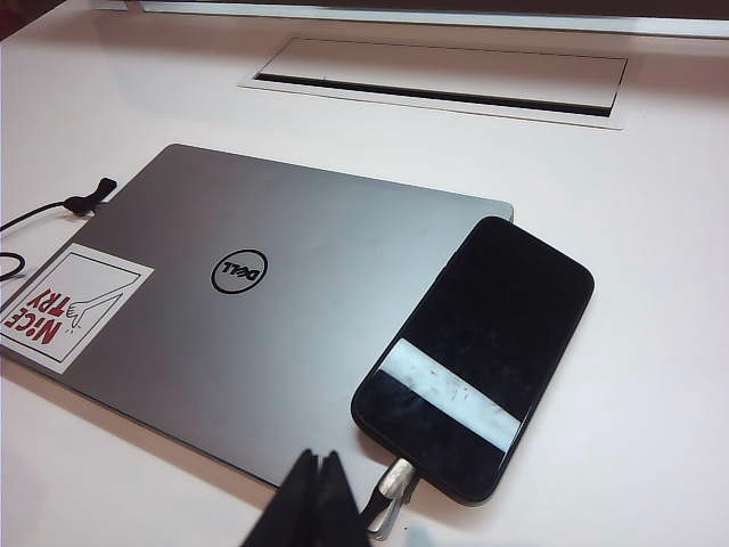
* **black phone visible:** yes
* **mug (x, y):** no mug in this image
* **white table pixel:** column 638, row 433
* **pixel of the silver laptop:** column 285, row 296
